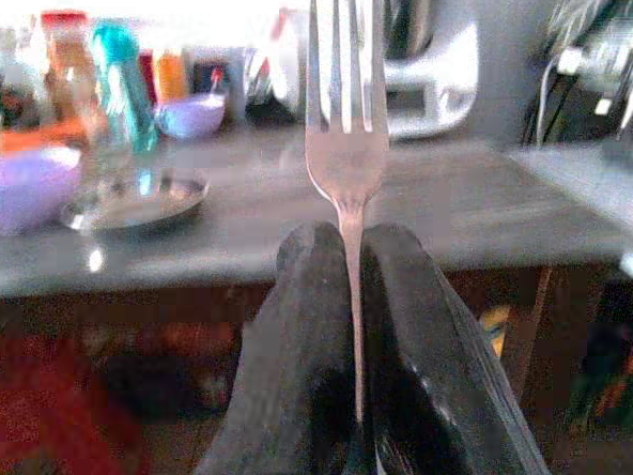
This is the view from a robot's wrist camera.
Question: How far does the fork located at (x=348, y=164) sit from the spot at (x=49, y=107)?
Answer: 39.7 inches.

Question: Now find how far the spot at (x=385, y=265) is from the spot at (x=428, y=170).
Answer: 21.5 inches.

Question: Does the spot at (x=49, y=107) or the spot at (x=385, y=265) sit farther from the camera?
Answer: The spot at (x=49, y=107).

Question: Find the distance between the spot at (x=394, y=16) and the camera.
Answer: 27.8 inches.

